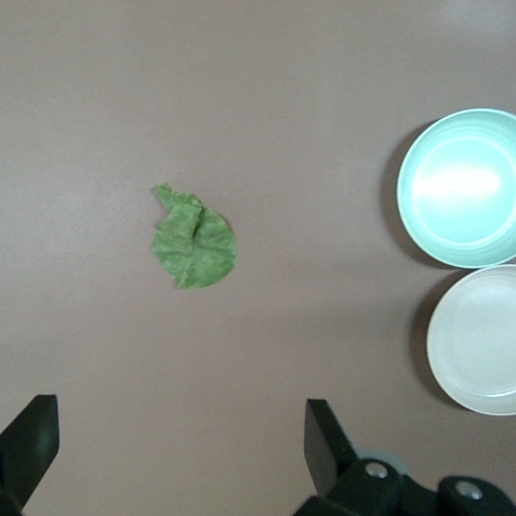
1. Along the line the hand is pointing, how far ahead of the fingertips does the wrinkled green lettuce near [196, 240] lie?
39.1 cm
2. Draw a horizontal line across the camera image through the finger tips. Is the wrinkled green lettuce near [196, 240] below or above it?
above
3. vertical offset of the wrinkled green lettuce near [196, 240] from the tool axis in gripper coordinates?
up 5.5 cm
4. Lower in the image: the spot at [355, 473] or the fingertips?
the spot at [355, 473]
